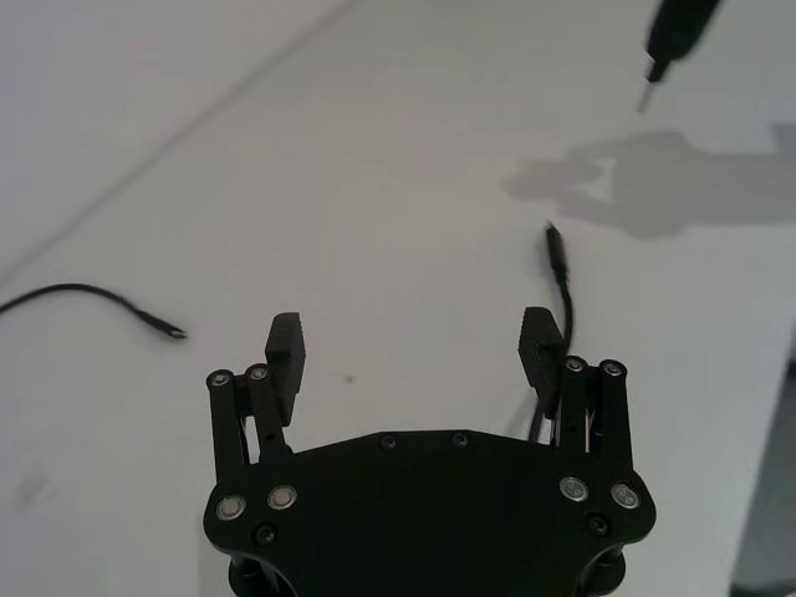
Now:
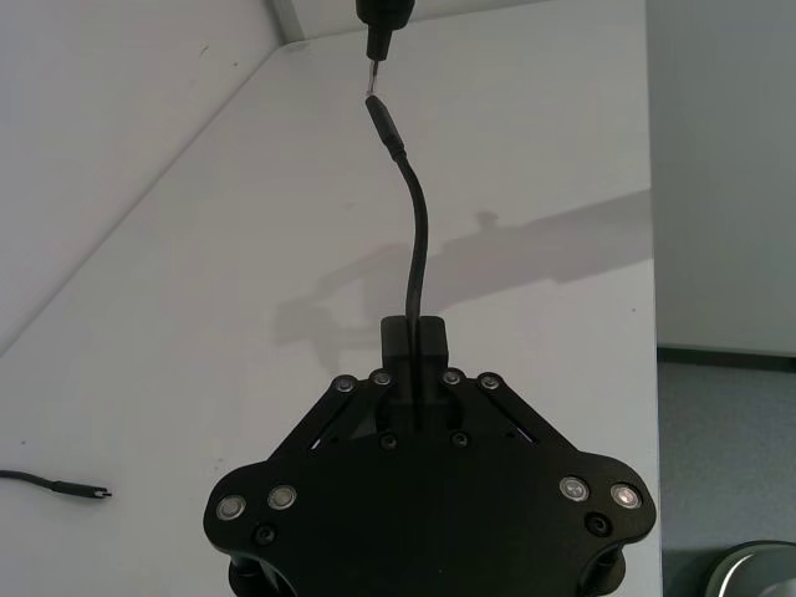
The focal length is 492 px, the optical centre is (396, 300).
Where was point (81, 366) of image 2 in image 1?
[181, 219]
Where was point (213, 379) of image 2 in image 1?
[297, 250]
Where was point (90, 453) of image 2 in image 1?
[175, 294]
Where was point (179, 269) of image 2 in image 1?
[285, 146]
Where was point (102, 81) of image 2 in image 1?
out of view
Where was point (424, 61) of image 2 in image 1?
out of view
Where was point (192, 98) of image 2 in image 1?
out of view
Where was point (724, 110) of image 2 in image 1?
out of view
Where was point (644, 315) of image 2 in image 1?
out of view
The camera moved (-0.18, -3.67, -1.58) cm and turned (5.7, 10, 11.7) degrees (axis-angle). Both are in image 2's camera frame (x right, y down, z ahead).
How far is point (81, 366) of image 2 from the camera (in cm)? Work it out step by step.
Same point in image 1: (181, 219)
Lens distortion: small
Corrected for the turn = (181, 219) rotated by (-5.7, -10, -11.7) degrees = (63, 321)
Disparity in y = 321 − 366 = -45 px
Pixels from centre = 321 − 300 = 21 px
Depth = (focal length × move down − pixels from centre × move ahead) ÷ disparity = (492 × (-3.67) − 21 × (-1.58)) ÷ (-45) = (-1805.64 − (-33.18)) ÷ (-45) = -1772.46 ÷ (-45) = 39.4 cm
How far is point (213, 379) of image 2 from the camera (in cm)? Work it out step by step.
Same point in image 1: (297, 250)
Lens distortion: small
Corrected for the turn = (297, 250) rotated by (-5.7, -10, -11.7) degrees = (201, 329)
Disparity in y = 329 − 379 = -50 px
Pixels from centre = 329 − 300 = 29 px
Depth = (focal length × move down − pixels from centre × move ahead) ÷ disparity = (492 × (-3.67) − 29 × (-1.58)) ÷ (-50) = (-1805.64 − (-45.82)) ÷ (-50) = -1759.82 ÷ (-50) = 35.2 cm
